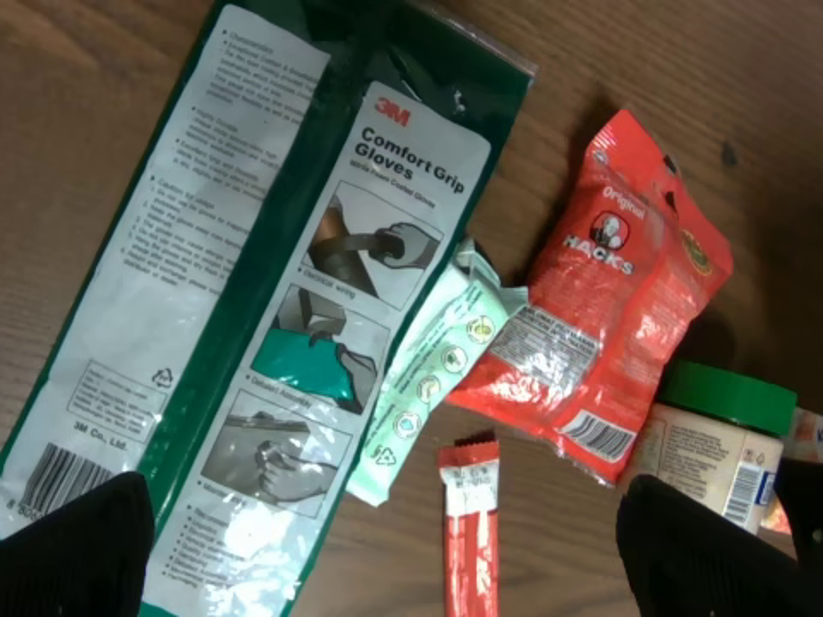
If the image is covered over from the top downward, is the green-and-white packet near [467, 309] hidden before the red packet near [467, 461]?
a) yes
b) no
a
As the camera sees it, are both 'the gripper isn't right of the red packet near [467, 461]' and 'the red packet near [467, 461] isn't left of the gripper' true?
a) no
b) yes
b
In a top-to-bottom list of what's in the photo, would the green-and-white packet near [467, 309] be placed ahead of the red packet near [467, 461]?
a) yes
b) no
a
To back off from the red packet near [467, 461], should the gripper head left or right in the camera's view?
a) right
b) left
b
